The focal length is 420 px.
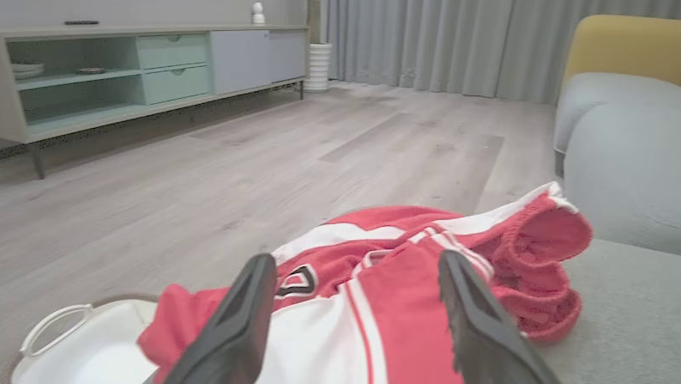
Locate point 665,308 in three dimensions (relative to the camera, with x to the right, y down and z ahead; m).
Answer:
(0.269, 0.096, 0.325)

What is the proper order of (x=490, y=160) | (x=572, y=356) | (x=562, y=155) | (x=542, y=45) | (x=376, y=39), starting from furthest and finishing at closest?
1. (x=376, y=39)
2. (x=542, y=45)
3. (x=490, y=160)
4. (x=562, y=155)
5. (x=572, y=356)

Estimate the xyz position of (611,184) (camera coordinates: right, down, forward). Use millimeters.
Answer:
(523, -16, 791)

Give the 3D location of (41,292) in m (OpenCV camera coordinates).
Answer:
(-0.685, 0.230, 0.949)

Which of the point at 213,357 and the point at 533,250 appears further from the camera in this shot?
the point at 533,250

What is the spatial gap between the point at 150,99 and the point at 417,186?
49.75 inches

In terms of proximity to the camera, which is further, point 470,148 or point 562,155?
point 470,148

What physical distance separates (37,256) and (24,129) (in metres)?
0.621

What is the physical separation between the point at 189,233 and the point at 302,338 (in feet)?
3.503

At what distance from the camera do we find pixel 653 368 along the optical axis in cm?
26.4

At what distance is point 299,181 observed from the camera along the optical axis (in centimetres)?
162.6

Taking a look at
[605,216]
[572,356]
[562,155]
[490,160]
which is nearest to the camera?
[572,356]

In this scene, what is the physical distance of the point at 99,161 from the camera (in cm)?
177.0

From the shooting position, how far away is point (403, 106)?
3.140 metres

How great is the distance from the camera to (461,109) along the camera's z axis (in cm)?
310.5

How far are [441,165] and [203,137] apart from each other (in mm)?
1169

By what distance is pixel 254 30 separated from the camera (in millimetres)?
2478

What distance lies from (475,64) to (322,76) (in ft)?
4.349

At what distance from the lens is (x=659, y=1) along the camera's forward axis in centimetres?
300.2

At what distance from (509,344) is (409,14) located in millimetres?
4040

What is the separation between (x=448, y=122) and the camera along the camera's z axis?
2659mm

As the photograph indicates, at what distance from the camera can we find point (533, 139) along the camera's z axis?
2.375 metres
